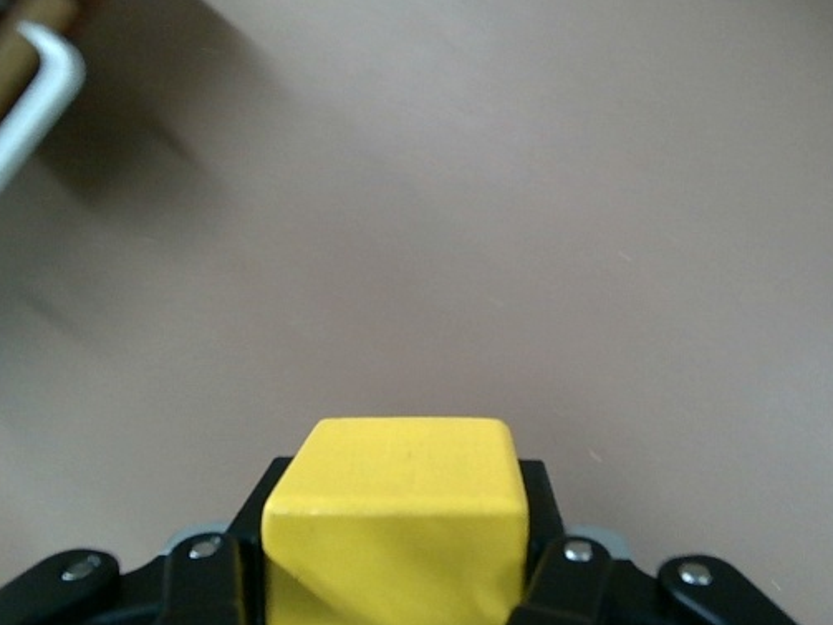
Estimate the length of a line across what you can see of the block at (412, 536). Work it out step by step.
Actual size ≈ 4.8 cm
Endpoints: (260, 536), (529, 536)
Size in the image = 529 − 260 = 269 px
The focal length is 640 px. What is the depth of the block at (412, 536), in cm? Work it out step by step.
Distance = focal length × actual size / size in the image = 640 × 4.8 / 269 = 11.4 cm
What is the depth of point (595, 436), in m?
0.460
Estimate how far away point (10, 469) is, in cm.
51.2
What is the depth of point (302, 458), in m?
0.132
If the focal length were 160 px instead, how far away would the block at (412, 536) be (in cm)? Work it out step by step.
Distance = focal length × actual size / size in the image = 160 × 4.8 / 269 = 2.9 cm
